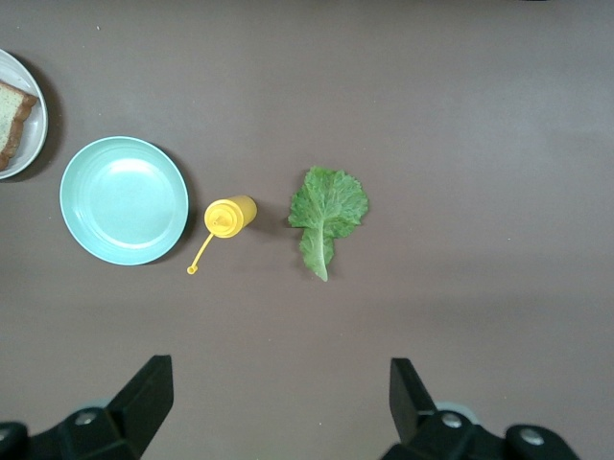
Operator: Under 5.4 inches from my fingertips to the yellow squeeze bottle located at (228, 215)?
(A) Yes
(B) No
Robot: B
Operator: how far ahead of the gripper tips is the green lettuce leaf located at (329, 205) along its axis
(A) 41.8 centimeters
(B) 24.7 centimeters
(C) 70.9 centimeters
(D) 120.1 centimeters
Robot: A
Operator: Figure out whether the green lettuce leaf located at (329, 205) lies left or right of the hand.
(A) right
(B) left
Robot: A
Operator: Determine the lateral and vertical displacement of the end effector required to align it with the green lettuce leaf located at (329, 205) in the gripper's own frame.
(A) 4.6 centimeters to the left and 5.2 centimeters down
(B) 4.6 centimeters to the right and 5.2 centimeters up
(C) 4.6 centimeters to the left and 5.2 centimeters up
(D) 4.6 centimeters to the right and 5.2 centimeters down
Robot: B
